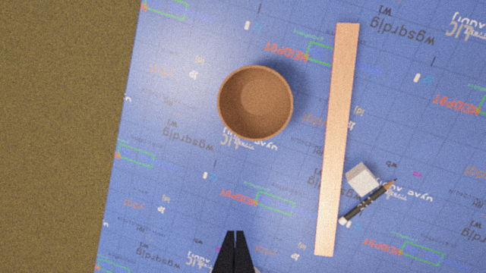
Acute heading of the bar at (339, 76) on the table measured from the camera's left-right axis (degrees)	89
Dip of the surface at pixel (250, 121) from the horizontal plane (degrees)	51
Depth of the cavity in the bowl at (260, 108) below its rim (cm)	4
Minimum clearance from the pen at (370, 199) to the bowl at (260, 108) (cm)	15
